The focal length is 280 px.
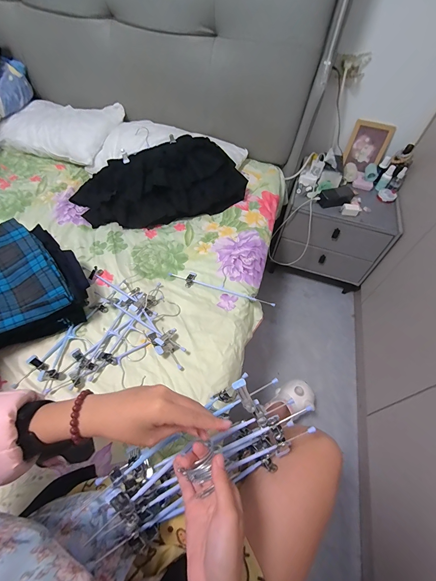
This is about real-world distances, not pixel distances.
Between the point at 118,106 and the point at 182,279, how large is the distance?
800mm

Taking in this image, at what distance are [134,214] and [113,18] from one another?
2.073 ft

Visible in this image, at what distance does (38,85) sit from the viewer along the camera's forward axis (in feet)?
3.514

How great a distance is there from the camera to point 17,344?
0.608 meters

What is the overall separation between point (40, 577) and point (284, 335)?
1.103 meters

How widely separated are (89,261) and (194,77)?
76.7 cm

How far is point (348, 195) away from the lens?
1.072 meters

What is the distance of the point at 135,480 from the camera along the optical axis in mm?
368

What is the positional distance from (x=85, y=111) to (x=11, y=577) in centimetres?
132.8

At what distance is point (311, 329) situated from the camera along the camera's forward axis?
4.024 feet

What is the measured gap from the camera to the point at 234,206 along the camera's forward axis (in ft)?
3.173

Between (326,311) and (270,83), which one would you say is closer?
(270,83)

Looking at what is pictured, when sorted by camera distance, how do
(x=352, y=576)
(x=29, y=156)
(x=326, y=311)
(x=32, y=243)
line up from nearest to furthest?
1. (x=32, y=243)
2. (x=352, y=576)
3. (x=29, y=156)
4. (x=326, y=311)

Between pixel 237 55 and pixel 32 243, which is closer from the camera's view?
pixel 32 243

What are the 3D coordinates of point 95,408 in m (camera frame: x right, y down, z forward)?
(-0.138, 0.133, 0.302)

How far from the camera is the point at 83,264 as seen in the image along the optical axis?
77.5 centimetres

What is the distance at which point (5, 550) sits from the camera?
0.660ft

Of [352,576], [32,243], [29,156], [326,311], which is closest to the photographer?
[32,243]

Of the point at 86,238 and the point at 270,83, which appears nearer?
the point at 86,238

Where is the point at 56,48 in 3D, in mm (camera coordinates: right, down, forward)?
(-583, -869, 1009)

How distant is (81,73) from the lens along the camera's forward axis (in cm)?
102.9

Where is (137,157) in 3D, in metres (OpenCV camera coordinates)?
(-0.284, -0.464, 0.973)

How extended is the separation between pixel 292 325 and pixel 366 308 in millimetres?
311
